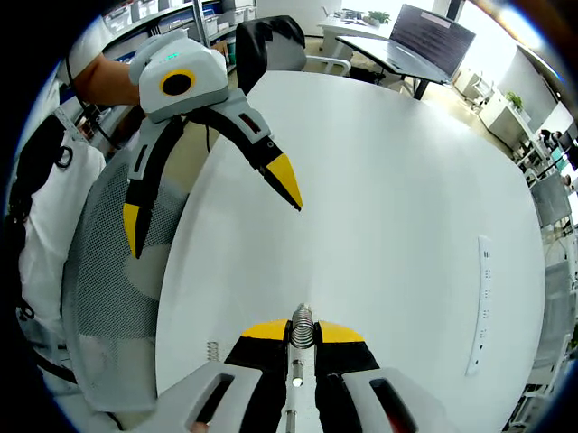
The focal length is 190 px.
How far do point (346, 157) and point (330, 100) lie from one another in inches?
7.36

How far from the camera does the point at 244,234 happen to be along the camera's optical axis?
0.264m

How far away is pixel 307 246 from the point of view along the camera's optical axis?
0.853ft

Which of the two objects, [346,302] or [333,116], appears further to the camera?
[333,116]

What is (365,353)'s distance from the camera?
6.8cm

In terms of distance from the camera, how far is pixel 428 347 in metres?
0.207

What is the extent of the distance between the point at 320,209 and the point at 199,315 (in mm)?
235

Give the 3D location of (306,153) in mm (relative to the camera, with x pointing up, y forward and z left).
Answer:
(132, 312, -14)

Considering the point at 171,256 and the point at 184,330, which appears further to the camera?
the point at 171,256

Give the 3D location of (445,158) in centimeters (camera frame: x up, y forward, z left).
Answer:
(16.9, 32.8, -34.5)

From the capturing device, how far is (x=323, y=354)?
0.071m

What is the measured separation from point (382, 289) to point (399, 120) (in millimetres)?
388

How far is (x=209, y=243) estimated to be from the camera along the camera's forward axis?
0.851 feet

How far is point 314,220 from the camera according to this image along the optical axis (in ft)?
0.893

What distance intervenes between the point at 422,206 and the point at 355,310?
0.212 metres

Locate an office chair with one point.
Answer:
(271,44)

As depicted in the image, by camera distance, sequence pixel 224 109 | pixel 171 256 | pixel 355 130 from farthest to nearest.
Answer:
1. pixel 355 130
2. pixel 171 256
3. pixel 224 109

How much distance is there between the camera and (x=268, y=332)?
0.085 metres
